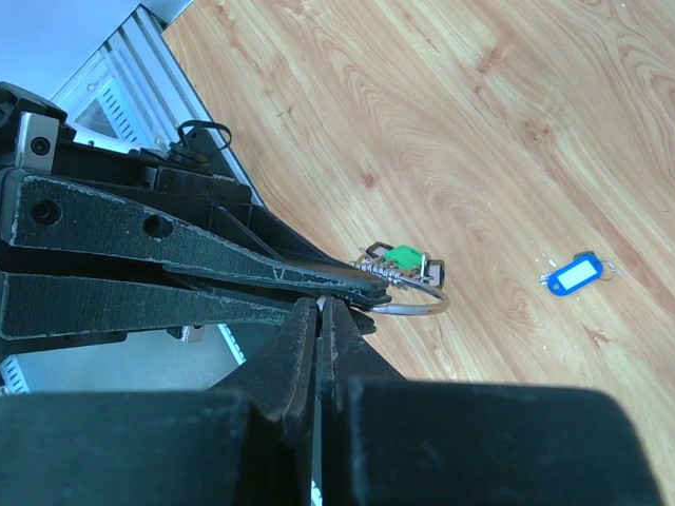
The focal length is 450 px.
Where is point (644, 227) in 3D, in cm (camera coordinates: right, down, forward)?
(27.0, -2.3, 40.7)

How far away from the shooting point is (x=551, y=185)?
0.43 m

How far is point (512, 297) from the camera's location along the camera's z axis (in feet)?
1.45

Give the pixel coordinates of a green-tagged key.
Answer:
(402,256)

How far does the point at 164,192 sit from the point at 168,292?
41 mm

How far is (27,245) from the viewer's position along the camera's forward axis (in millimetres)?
122

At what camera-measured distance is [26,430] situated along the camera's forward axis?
0.03 m

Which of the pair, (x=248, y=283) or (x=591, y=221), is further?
(x=591, y=221)

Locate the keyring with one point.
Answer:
(426, 309)

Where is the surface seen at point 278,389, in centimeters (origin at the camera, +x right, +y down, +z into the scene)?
(-1.0, 2.3, 7.5)

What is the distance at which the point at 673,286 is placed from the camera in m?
0.40

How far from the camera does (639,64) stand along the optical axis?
41.2cm

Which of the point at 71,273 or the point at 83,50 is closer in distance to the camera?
the point at 71,273

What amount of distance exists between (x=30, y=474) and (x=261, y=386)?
47 mm

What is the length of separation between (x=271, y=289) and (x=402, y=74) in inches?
15.55

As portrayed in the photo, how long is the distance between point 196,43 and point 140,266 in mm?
521

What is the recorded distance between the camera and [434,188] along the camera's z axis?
0.47 metres

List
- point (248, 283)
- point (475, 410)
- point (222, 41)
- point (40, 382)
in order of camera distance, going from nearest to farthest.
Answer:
1. point (475, 410)
2. point (248, 283)
3. point (222, 41)
4. point (40, 382)

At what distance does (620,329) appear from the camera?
0.41 meters
